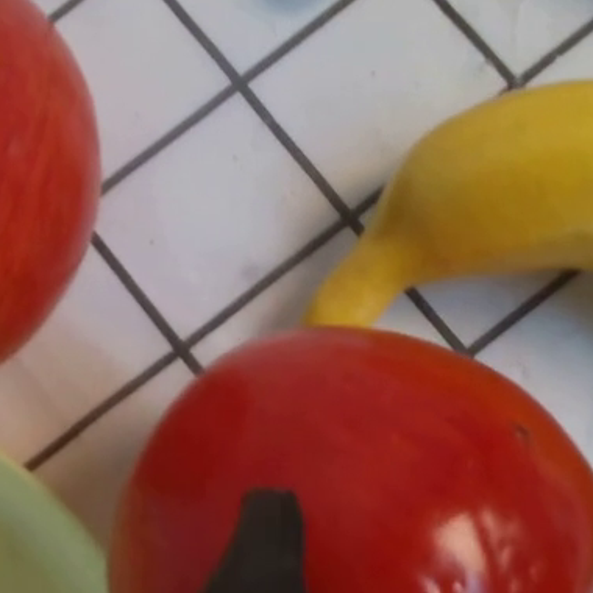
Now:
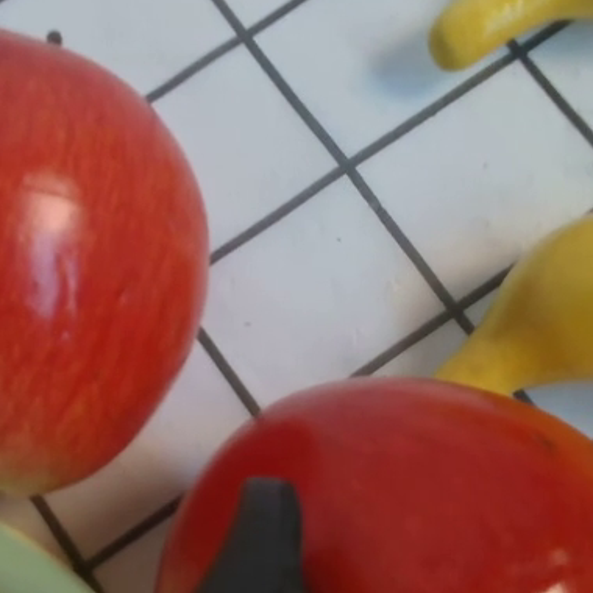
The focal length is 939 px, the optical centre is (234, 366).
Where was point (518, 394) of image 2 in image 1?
[410, 292]
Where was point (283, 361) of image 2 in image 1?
[186, 277]
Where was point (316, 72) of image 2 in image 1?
out of view
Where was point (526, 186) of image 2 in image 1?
[414, 91]
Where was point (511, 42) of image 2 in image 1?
out of view
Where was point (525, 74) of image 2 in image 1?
out of view
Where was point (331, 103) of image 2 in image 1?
[221, 21]
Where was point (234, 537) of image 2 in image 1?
on the gripper
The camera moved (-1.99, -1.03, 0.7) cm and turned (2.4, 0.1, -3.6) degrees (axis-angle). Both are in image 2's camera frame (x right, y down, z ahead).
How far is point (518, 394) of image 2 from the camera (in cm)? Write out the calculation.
Same point in image 1: (410, 292)
Lens distortion: small
With the camera's turn undone = (410, 292) rotated by (-2.4, -0.1, 3.6) degrees = (411, 343)
Shift in x = 411 - 518 = -107 px
Pixels from centre = 411 - 234 = 177 px
Depth = (focal length * move right - pixels from centre * move ahead) / shift = (939 * (-1.99) - 177 * 0.7) / (-107) = (-1868.61 - 123.9) / (-107) = -1992.51 / (-107) = 18.6 cm
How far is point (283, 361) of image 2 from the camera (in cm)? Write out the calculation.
Same point in image 1: (186, 277)
Lens distortion: small
With the camera's turn undone = (186, 277) rotated by (-2.4, -0.1, 3.6) degrees = (189, 314)
Shift in x = 189 - 283 = -94 px
Pixels from centre = 189 - 234 = -45 px
Depth = (focal length * move right - pixels from centre * move ahead) / shift = (939 * (-1.99) - (-45) * 0.7) / (-94) = (-1868.61 - (-31.5)) / (-94) = -1837.11 / (-94) = 19.5 cm
